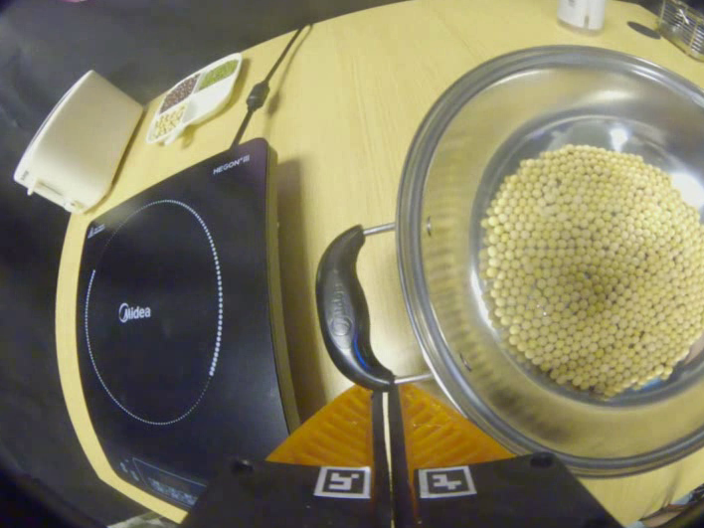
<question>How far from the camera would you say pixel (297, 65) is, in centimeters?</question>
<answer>32.6 centimetres.</answer>
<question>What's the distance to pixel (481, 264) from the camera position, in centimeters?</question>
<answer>Its depth is about 18.8 centimetres.</answer>
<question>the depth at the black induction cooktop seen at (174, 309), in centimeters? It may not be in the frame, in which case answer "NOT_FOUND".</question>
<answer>The camera is 19.7 centimetres from the black induction cooktop seen at (174, 309).</answer>
